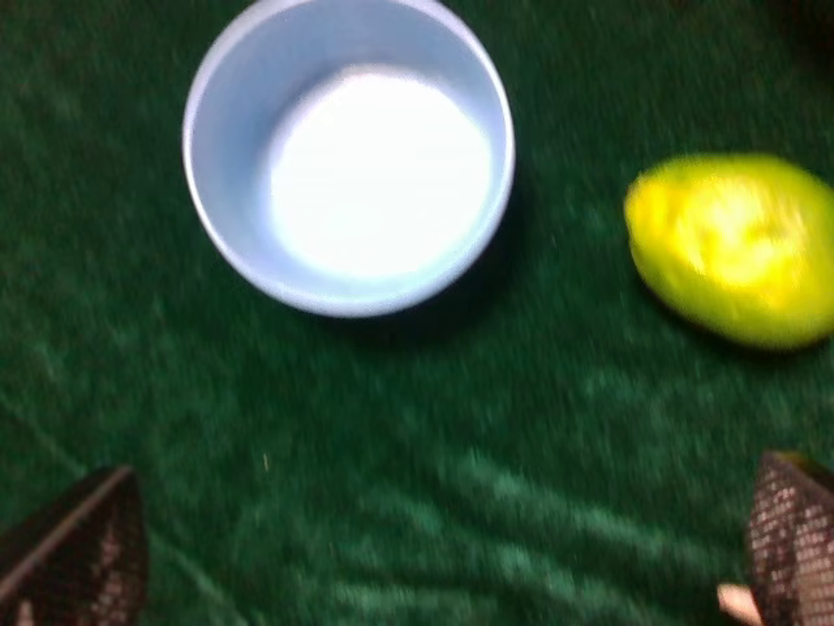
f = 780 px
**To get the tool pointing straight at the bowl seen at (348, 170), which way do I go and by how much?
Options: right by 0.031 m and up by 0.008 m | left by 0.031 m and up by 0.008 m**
left by 0.031 m and up by 0.008 m

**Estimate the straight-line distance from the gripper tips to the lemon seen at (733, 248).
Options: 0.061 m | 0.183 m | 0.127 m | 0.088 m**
0.183 m

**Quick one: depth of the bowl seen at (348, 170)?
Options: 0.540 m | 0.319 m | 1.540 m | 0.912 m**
0.319 m

